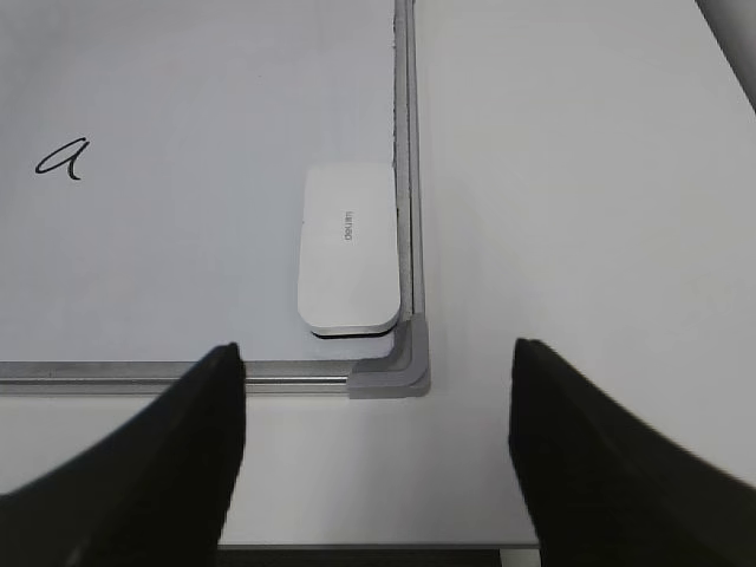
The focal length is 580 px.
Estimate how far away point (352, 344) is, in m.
0.35
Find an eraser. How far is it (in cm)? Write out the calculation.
Pixel: (349, 248)
Edge pixels: (299, 251), (398, 251)
Size in pixels = 398 - 299 = 99 px
Actual size ≈ 6.5 cm
Distance = focal length * actual size / size in pixels = 580 * 6.5 / 99 = 38.1 cm
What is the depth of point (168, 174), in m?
0.44
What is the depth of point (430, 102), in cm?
48.0
